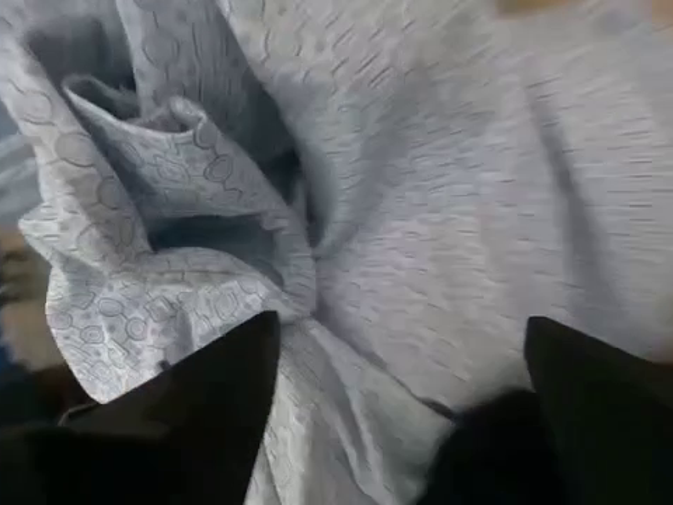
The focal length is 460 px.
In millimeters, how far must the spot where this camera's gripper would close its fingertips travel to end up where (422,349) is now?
64

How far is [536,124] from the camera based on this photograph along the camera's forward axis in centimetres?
14.6

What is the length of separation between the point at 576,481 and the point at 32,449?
87 millimetres

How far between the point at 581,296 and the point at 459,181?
0.179ft

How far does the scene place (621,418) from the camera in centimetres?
7.0

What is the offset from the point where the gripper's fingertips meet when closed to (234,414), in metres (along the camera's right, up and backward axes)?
(-0.034, -0.008, 0.030)

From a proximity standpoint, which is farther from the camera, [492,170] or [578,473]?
[492,170]

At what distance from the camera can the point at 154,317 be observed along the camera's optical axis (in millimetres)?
149

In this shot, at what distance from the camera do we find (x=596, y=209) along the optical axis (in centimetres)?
14.0

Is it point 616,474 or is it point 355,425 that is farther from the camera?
point 355,425

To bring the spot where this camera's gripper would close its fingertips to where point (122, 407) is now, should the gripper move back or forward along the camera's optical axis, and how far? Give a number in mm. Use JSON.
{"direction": "back", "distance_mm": 45}

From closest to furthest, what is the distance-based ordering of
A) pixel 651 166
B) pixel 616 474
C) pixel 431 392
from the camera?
1. pixel 616 474
2. pixel 651 166
3. pixel 431 392

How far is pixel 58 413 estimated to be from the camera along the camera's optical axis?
73.0cm

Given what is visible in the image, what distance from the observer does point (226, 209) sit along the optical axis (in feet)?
0.492

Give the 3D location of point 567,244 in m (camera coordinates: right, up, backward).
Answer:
(0.075, 0.002, -0.142)

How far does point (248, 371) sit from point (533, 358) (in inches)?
2.42

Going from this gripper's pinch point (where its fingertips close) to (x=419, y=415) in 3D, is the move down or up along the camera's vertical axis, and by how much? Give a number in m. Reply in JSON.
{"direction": "down", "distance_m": 0.042}

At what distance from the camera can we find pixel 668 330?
12.9cm

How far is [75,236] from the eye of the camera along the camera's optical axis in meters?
0.139

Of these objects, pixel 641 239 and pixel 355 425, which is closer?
pixel 641 239

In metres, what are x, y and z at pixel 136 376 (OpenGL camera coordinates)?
(-0.066, -0.041, -0.152)

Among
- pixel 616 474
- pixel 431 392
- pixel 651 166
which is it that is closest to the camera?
pixel 616 474

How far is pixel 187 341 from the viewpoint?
0.486 feet

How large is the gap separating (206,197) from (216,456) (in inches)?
3.66

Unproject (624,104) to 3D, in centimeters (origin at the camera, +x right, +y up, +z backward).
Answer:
(8.9, 4.6, -13.5)

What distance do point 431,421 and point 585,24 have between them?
0.478 feet

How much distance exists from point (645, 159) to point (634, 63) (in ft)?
0.096
